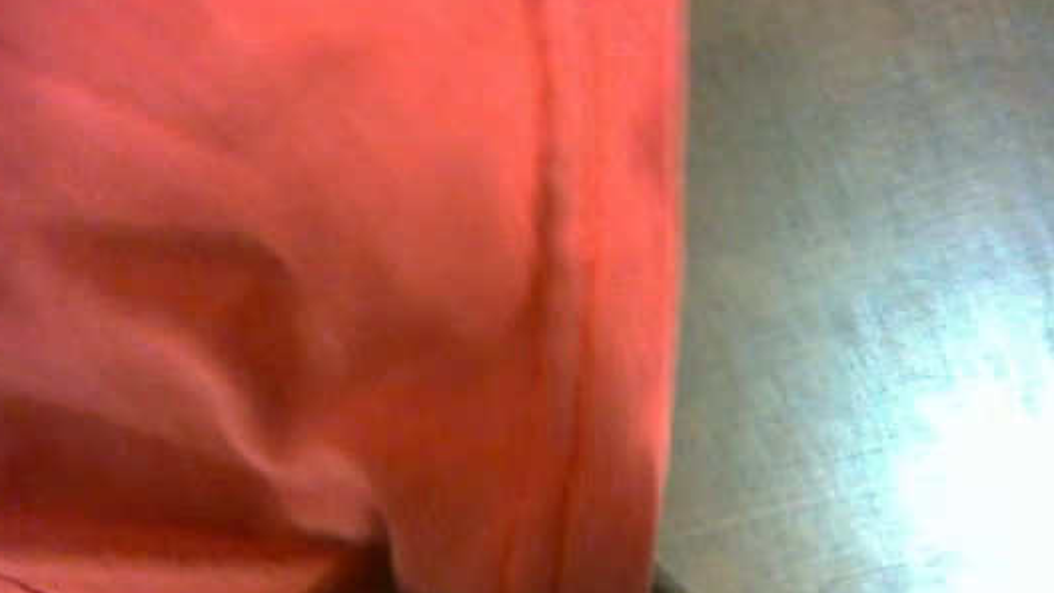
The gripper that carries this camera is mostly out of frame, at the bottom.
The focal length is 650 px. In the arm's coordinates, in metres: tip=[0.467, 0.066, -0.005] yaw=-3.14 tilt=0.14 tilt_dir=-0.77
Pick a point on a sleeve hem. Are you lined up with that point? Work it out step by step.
Sleeve hem: pixel (559, 378)
Going straight down, the gripper lands at: (491, 570)
Offset right in the picture ≈ 0.009 m
Offset up in the picture ≈ 0.032 m
Picture right, in the arm's axes = (cos(yaw), sin(yaw)) = (cos(-3.14), sin(-3.14)) = (-1.000, -0.002)
Picture up, in the arm's axes = (-sin(yaw), cos(yaw)) = (0.002, -1.000)
Move = offset right × picture right + offset up × picture up = 0.009 × (-1.000, -0.002) + 0.032 × (0.002, -1.000) = (-0.009, -0.032) m
New position = tip + move = (0.467, 0.066) + (-0.009, -0.032) = (0.458, 0.034) m
Length of the move = √((-0.009)² + (-0.032)²) = 0.033 m
Lined up (within 0.02 m)? 0.033 ≥ 0.02, so no
